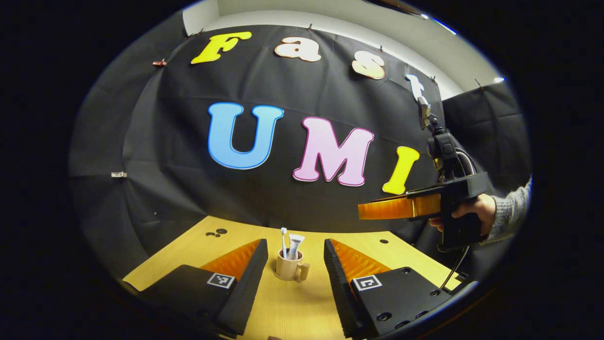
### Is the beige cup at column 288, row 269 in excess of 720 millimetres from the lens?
no

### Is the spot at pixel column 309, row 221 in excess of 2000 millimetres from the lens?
no

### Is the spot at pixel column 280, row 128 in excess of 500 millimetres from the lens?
yes

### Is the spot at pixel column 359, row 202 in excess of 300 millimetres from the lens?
yes

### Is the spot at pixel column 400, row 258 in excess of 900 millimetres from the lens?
no

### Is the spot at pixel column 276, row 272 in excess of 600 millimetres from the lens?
no

